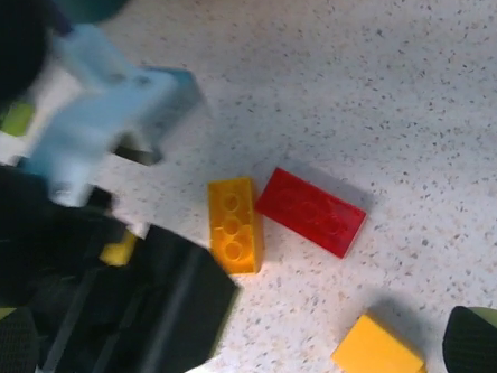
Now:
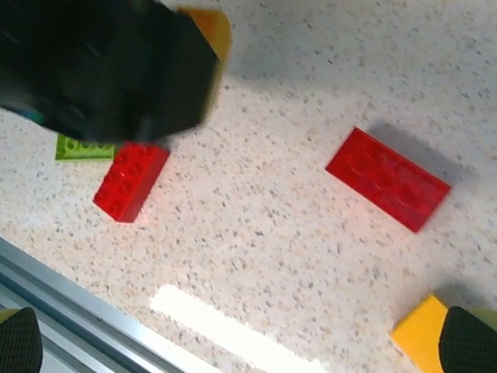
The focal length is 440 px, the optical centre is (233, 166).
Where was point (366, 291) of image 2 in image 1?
[309, 319]
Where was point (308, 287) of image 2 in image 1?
[256, 323]
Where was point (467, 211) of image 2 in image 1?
[386, 231]
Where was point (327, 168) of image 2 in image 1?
[256, 208]
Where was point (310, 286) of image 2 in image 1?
[258, 322]
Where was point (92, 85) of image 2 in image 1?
moved
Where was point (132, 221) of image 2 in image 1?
hidden
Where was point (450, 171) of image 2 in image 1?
[367, 197]
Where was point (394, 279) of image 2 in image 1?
[332, 304]
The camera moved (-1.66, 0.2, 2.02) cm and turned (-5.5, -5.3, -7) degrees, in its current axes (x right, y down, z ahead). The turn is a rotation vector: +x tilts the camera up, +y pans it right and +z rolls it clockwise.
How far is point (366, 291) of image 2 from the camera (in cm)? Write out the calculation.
In image 1: (309, 319)
Lens distortion: small
Corrected for the turn = (309, 319) rotated by (5.5, 5.3, 7) degrees = (332, 286)
Disparity in x = 332 - 366 = -34 px
Pixels from centre = 332 - 233 = 99 px
Depth = (focal length * move right - pixels from centre * move ahead) / disparity = (440 * (-1.66) - 99 * 2.02) / (-34) = (-730.4 - 199.98) / (-34) = -930.38 / (-34) = 27.4 cm
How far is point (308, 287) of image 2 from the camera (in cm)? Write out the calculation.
In image 1: (256, 323)
Lens distortion: small
Corrected for the turn = (256, 323) rotated by (5.5, 5.3, 7) degrees = (279, 282)
Disparity in x = 279 - 308 = -29 px
Pixels from centre = 279 - 233 = 46 px
Depth = (focal length * move right - pixels from centre * move ahead) / disparity = (440 * (-1.66) - 46 * 2.02) / (-29) = (-730.4 - 92.92) / (-29) = -823.32 / (-29) = 28.4 cm
